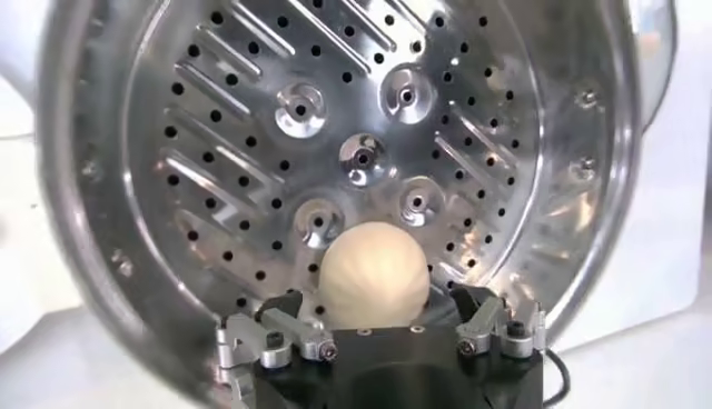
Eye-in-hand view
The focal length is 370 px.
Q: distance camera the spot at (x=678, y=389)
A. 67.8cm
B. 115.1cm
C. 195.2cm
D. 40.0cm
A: D
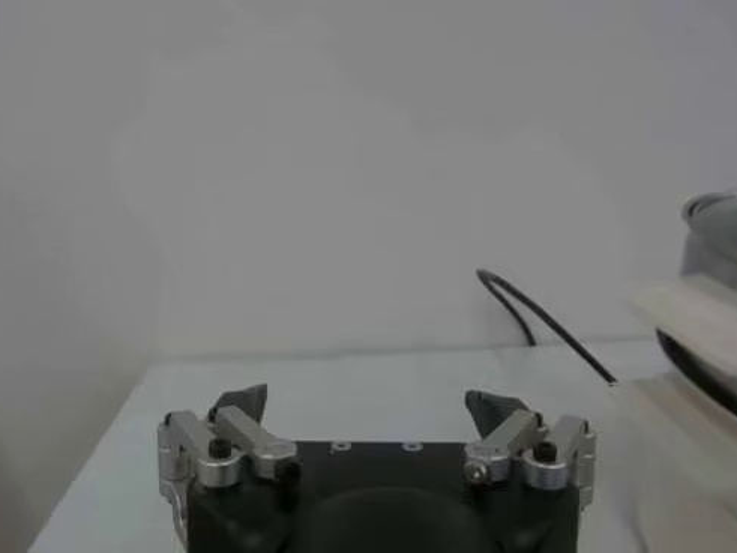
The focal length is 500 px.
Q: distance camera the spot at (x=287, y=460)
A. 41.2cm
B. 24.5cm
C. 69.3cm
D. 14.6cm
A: D
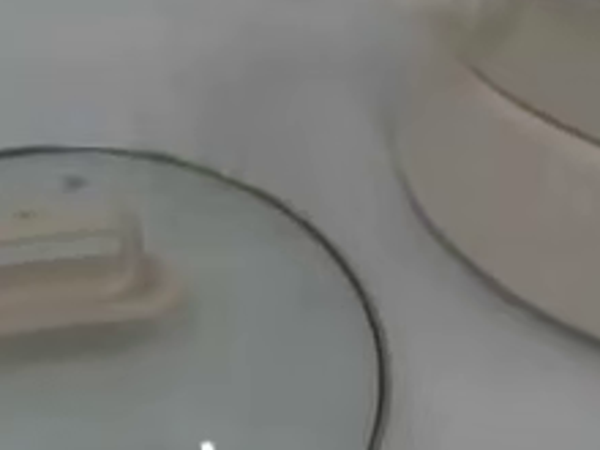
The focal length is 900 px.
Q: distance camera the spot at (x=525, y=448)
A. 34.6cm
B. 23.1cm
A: A
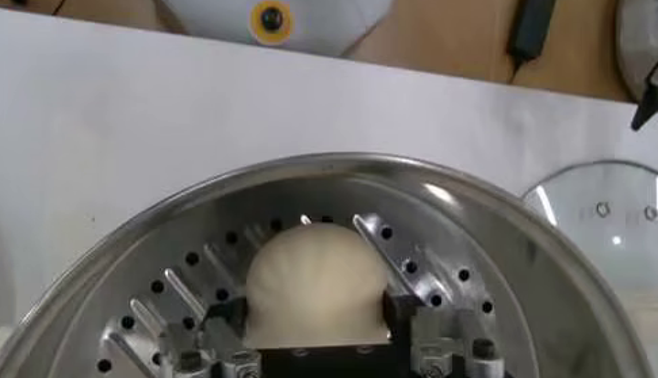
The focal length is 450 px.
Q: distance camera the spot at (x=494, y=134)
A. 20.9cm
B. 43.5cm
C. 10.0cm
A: B
